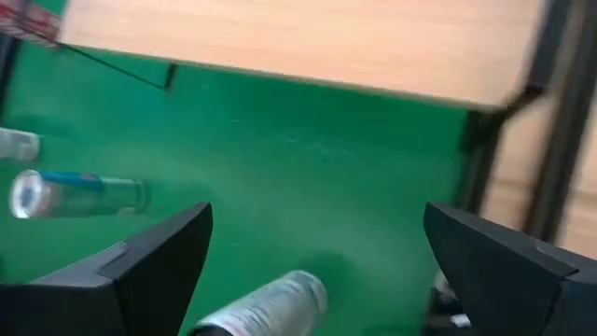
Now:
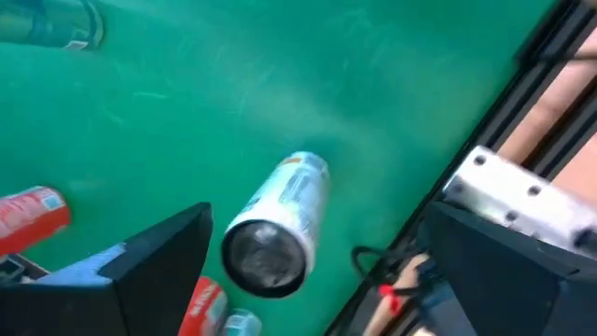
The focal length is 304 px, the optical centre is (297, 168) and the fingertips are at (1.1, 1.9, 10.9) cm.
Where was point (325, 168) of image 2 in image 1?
[315, 284]
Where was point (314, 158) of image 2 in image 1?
[306, 275]
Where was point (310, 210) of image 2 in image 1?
[274, 322]
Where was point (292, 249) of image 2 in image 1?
out of view
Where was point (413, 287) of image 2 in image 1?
out of view
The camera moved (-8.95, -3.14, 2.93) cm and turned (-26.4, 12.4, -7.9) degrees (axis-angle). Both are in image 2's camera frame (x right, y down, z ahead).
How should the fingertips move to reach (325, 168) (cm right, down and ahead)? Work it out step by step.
Match in image 1: (315, 284)
Lens distortion: small
With the camera's turn undone = (315, 284) rotated by (26.4, -12.4, 7.9) degrees = (243, 136)
Disparity in x = 243 − 325 = -82 px
Pixels from centre = 243 − 297 = -54 px
Depth = (focal length × move right − pixels from centre × move ahead) ÷ disparity = (304 × (-8.95) − (-54) × 2.93) ÷ (-82) = (-2720.8 − (-158.22)) ÷ (-82) = -2562.58 ÷ (-82) = 31.3 cm
Right of the camera = (x − centre x) × depth ÷ focal length = (325 − 297) × 31.3 ÷ 304 = 2.9 cm
Down from the camera = (y − centre y) × depth ÷ focal length = (168 − 168) × 31.3 ÷ 304 = 0.0 cm
From the fingertips = (right, down, depth) − fingertips = (2.9, 0.0, 31.3) − (1.1, 1.9, 10.9) = (1.8, -1.9, 20.4) cm
Between the fingers? no
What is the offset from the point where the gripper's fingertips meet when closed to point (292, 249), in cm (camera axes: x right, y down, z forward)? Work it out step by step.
Match in image 1: out of view, so can't triangulate
Estimated depth ≈ 17.8 cm
Right of the camera = (x − centre x) × depth ÷ focal length = (292 − 297) × 17.8 ÷ 304 = -0.3 cm
Down from the camera = (y − centre y) × depth ÷ focal length = (249 − 168) × 17.8 ÷ 304 = 4.7 cm
From the fingertips = (right, down, depth) − fingertips = (-0.3, 4.7, 17.8) − (1.1, 1.9, 10.9) = (-1.4, 2.8, 6.9) cm
Between the fingers? no
